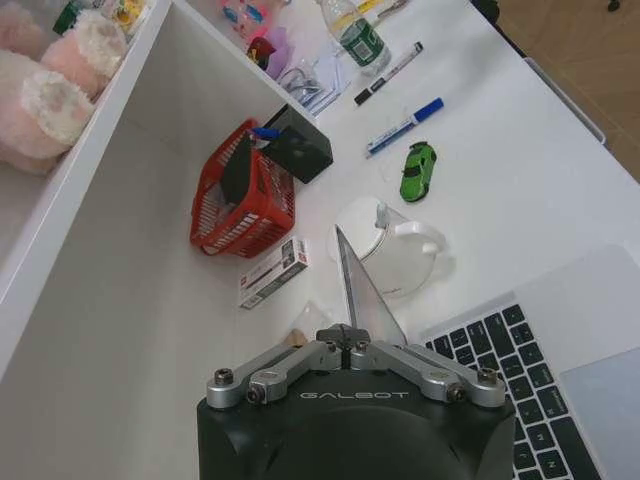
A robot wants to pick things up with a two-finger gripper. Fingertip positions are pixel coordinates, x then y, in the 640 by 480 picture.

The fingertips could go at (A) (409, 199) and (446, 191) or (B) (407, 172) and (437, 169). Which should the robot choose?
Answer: B

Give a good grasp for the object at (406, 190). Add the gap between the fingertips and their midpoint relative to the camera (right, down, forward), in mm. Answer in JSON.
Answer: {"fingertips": [[395, 179], [448, 164]], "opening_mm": 82, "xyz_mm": [133, -98, 528]}

